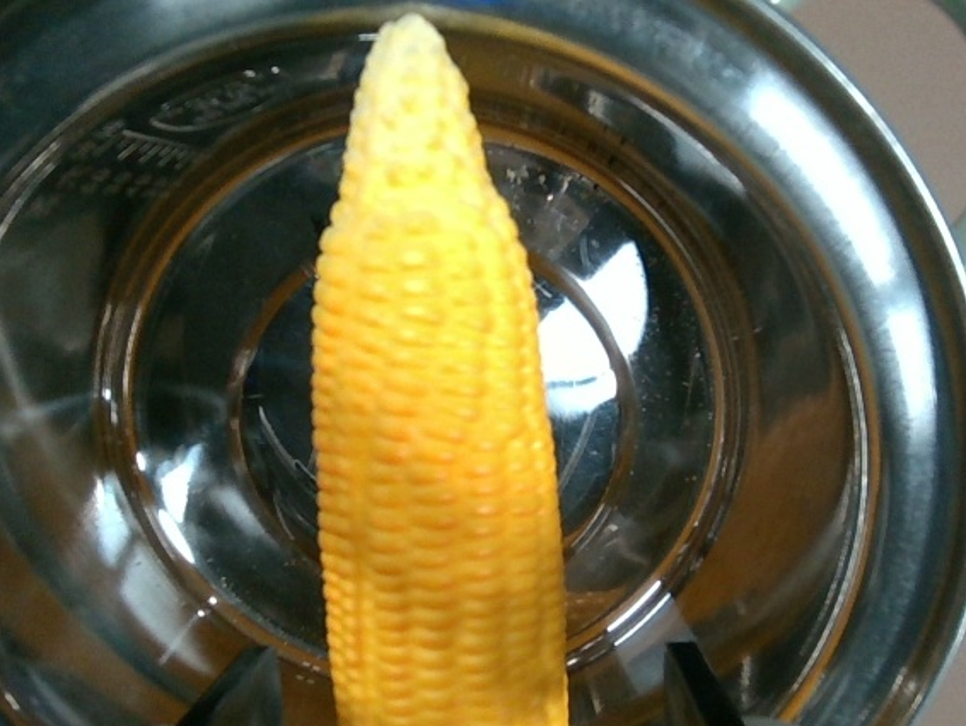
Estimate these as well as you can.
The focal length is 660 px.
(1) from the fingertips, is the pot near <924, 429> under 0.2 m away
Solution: yes
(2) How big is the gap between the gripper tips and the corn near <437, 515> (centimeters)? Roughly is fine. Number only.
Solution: 5
